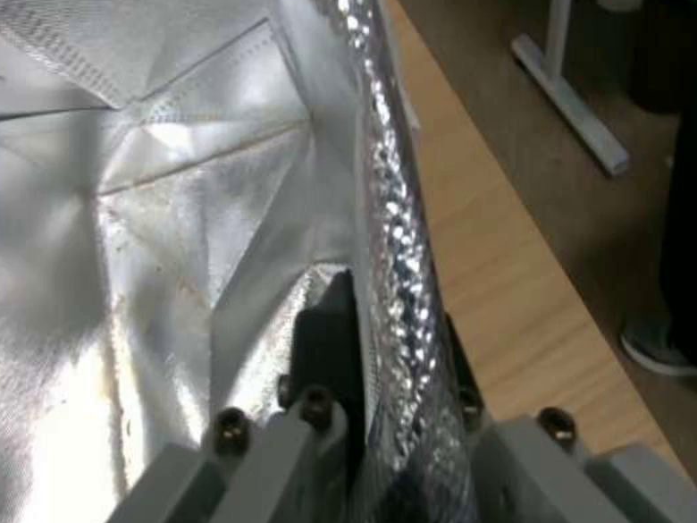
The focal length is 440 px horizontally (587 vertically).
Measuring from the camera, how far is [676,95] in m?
1.187

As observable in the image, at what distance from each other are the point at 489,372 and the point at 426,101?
23.5cm

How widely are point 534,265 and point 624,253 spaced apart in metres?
0.904

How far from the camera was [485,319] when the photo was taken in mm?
346

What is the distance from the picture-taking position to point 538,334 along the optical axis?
0.330 meters

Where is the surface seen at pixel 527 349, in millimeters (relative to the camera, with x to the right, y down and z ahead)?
(133, 49, 327)

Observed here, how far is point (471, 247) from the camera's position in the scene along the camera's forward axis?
0.377 metres

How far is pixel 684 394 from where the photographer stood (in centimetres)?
91.4

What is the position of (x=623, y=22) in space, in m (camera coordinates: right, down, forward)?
(0.854, -0.557, 1.406)

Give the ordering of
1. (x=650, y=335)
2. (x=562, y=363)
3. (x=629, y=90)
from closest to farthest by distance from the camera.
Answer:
(x=562, y=363), (x=650, y=335), (x=629, y=90)

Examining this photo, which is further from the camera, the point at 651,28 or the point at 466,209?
the point at 651,28

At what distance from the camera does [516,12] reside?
1552mm

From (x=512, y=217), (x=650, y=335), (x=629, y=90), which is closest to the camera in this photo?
(x=512, y=217)

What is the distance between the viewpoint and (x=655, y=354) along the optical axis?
946 millimetres

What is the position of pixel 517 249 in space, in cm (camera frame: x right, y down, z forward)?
(13.9, -0.7, 36.4)

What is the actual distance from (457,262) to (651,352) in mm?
814

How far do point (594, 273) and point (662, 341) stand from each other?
0.624 feet

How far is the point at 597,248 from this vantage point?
1113mm

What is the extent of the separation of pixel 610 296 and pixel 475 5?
0.959 m

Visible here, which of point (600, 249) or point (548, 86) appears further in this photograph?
point (548, 86)

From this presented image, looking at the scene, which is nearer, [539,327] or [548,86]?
[539,327]

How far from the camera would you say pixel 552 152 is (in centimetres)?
127.1

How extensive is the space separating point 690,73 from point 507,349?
1169mm
